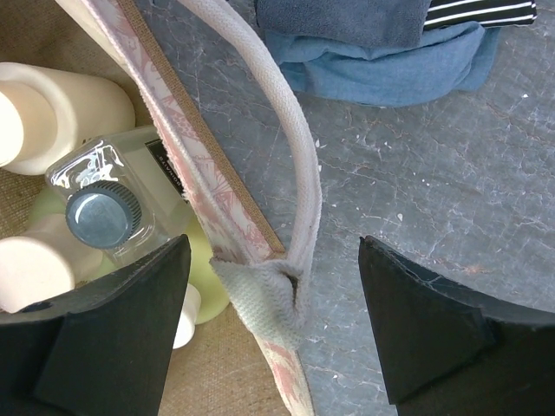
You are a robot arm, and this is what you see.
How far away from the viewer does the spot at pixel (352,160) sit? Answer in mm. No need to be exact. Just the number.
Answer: 357
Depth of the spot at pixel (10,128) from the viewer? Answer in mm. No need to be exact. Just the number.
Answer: 181
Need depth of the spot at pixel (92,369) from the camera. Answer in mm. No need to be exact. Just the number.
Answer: 71
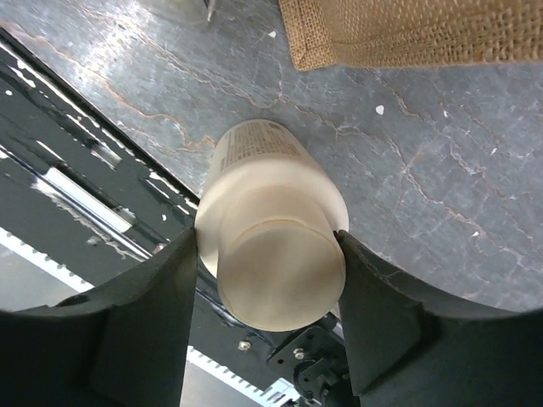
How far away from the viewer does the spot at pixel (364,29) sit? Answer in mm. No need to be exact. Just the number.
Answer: 135
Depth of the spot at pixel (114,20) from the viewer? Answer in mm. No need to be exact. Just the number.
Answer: 213
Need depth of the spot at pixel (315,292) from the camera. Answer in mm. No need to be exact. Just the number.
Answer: 121
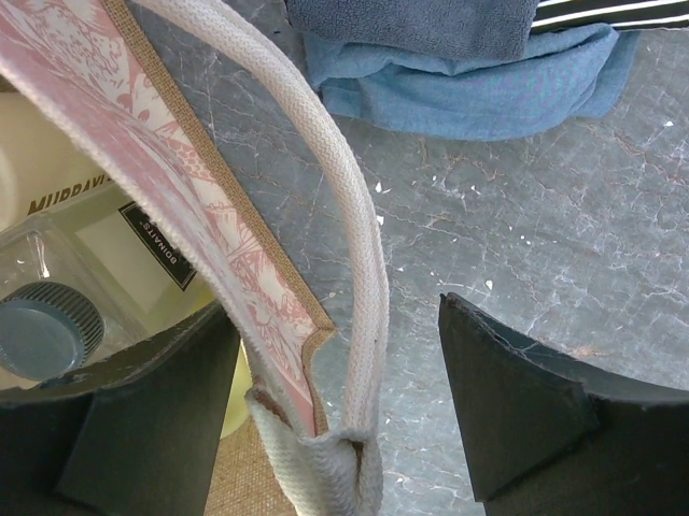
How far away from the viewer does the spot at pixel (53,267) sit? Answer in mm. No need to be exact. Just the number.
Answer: 153
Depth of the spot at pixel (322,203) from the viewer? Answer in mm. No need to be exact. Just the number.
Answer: 318
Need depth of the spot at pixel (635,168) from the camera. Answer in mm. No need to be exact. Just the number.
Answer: 322
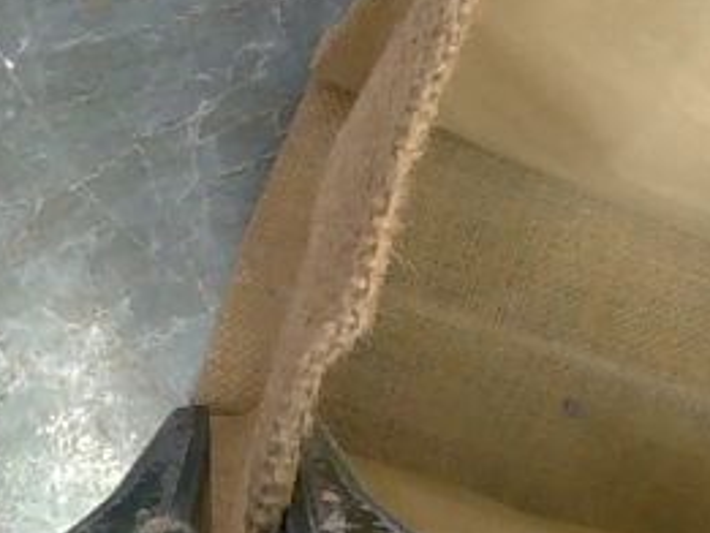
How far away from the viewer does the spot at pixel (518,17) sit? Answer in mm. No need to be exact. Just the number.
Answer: 208
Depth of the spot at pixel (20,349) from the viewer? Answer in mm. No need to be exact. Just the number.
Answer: 347
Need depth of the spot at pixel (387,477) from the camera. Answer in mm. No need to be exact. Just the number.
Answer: 355
